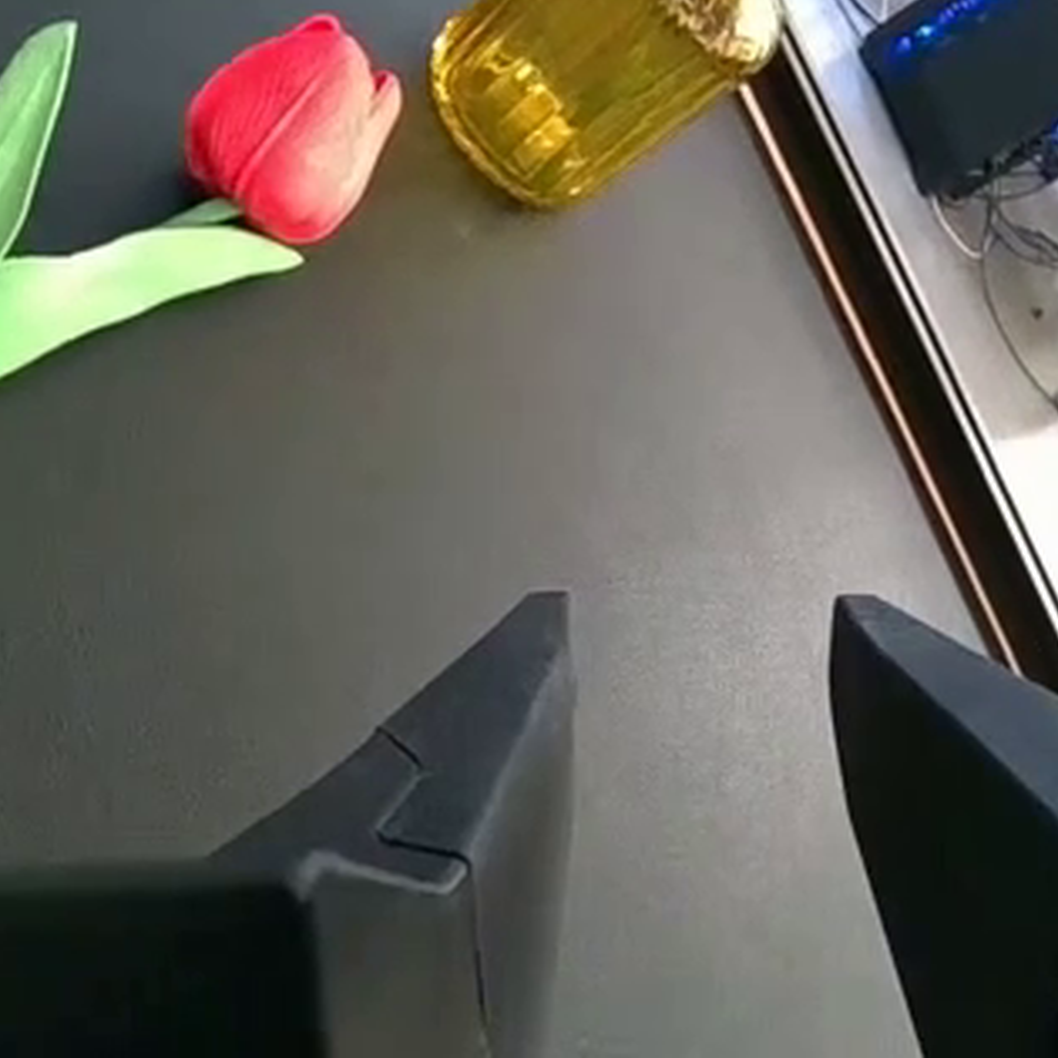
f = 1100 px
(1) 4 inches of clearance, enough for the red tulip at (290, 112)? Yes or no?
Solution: yes
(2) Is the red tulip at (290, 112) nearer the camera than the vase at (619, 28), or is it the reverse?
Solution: the red tulip
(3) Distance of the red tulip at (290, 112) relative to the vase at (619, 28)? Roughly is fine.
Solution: ~3 inches
